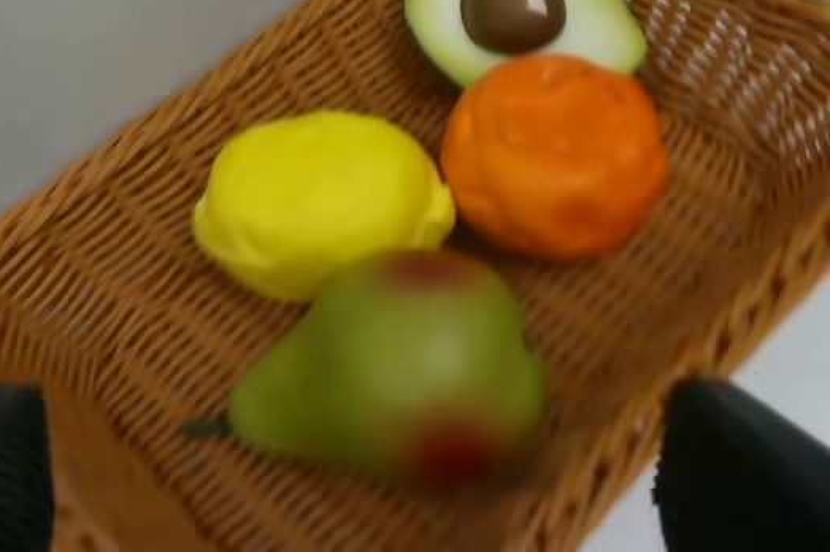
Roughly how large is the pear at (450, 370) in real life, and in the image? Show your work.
Physical span ~ 7.9 cm
Endpoints: (281, 337), (544, 389)
Apparent span = sqrt((544 - 281)**2 + (389 - 337)**2) = 268 px
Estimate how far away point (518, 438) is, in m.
0.250
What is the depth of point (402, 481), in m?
0.252
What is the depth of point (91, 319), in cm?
32.0
